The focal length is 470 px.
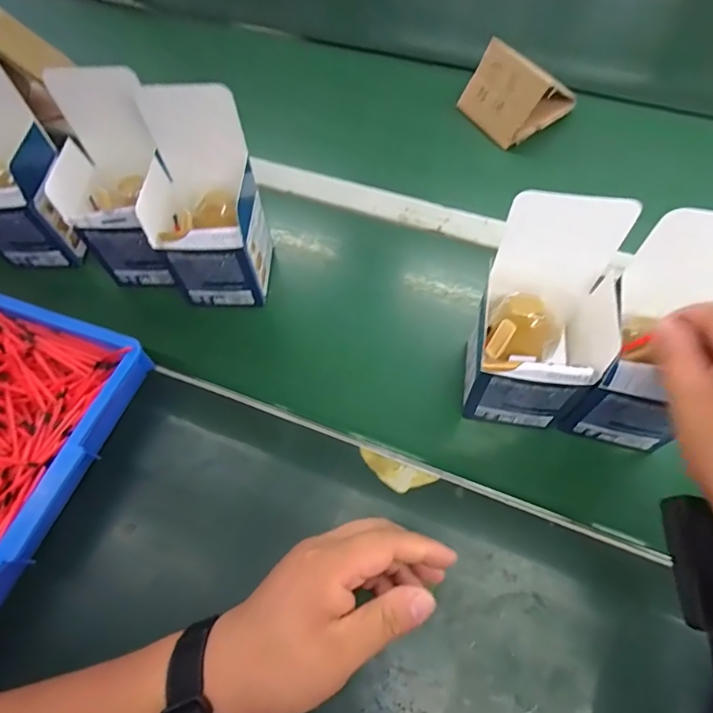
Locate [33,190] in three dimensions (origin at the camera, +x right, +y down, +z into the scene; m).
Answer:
(-0.313, -0.161, 0.457)

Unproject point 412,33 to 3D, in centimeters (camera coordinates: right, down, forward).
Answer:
(9.2, -53.4, 77.9)

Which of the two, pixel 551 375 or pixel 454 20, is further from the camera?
pixel 454 20

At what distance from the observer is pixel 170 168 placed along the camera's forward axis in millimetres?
445

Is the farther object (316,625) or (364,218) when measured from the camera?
(364,218)

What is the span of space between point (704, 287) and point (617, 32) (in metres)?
0.708

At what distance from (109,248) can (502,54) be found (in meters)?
0.496

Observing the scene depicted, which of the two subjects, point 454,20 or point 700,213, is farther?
point 454,20

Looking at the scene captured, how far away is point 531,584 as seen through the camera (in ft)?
1.172

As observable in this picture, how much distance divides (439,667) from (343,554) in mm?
146

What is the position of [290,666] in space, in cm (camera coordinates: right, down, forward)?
(-3.5, 16.5, 25.1)

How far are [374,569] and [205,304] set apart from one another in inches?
12.88

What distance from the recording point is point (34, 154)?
1.477 feet

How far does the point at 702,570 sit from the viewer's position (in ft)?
0.820

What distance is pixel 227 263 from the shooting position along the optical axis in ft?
1.419

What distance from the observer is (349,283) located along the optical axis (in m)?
1.203

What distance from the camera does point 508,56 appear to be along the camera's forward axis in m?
0.555

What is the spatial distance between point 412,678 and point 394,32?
0.879m

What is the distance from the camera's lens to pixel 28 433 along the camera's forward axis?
0.400 meters

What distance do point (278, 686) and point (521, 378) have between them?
0.245m

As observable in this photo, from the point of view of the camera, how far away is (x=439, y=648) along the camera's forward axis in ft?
1.129

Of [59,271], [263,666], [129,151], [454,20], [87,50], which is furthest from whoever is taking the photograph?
[87,50]

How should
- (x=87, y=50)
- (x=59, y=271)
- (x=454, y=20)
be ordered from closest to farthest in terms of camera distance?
1. (x=59, y=271)
2. (x=454, y=20)
3. (x=87, y=50)
